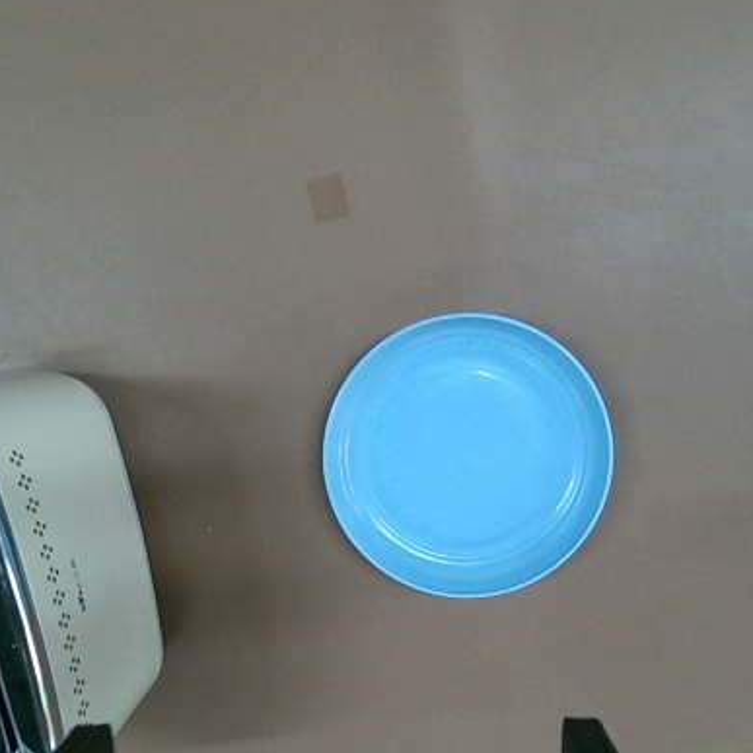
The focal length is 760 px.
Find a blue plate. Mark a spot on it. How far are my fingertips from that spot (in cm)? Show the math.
Where the fingertips would meet: at (344, 736), depth ≈ 16.4 cm
Blue plate: at (469, 442), depth ≈ 53.1 cm
Forward = object depth − fingertip depth = 53.1 − 16.4 = 36.7 cm
Right of the fingertips ≈ 6.5 cm
Down from the fingertips ≈ -6.9 cm
Total distance = √(forward² + right² + down²) = √(36.7² + 6.5² + (-6.9)²) = 37.9 cm
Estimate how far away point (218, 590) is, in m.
0.56
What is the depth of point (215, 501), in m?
0.55
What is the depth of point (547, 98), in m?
0.50
